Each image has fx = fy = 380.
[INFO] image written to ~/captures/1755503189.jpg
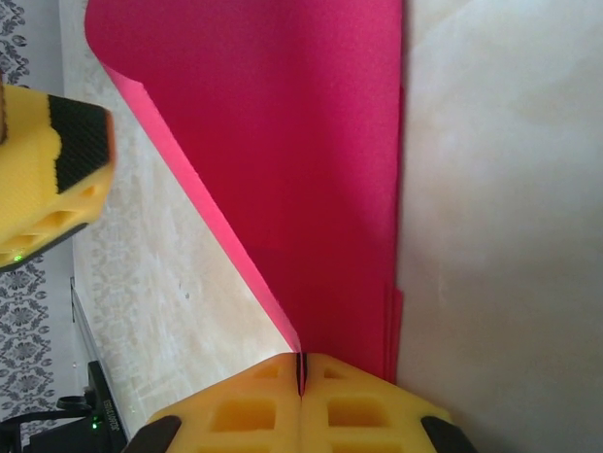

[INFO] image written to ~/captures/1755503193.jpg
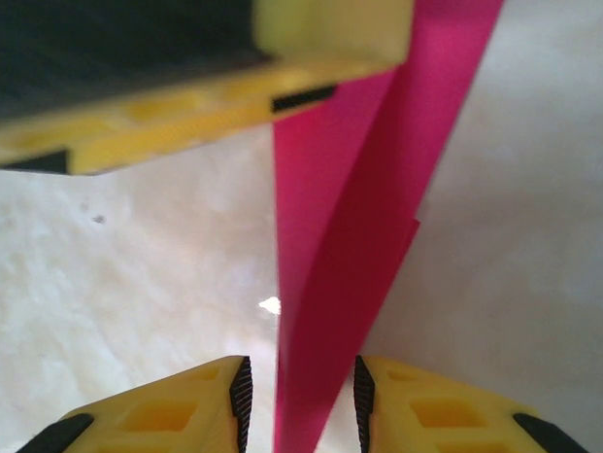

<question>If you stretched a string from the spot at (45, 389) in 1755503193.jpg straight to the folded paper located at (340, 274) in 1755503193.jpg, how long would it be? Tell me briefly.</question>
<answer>approx 166 mm</answer>
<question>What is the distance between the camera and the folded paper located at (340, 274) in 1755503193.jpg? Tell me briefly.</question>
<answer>105 mm from the camera.</answer>
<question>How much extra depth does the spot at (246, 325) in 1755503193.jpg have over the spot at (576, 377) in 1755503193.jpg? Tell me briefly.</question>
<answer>My estimate is 39 mm.</answer>
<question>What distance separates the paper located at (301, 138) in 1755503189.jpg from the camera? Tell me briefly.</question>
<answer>Roughly 82 mm.</answer>
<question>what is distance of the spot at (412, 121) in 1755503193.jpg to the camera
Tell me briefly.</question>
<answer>Close to 93 mm.</answer>
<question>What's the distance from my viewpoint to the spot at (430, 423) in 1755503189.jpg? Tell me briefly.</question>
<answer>Somewhere near 61 mm.</answer>
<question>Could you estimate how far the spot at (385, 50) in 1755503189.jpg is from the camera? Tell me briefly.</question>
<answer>It's roughly 72 mm from the lens.</answer>
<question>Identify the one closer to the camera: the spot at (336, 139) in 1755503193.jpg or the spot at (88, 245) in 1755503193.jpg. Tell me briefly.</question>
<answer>Pretty sure it's the spot at (336, 139) in 1755503193.jpg.</answer>
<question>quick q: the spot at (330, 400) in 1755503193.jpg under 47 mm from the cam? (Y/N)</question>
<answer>N.</answer>
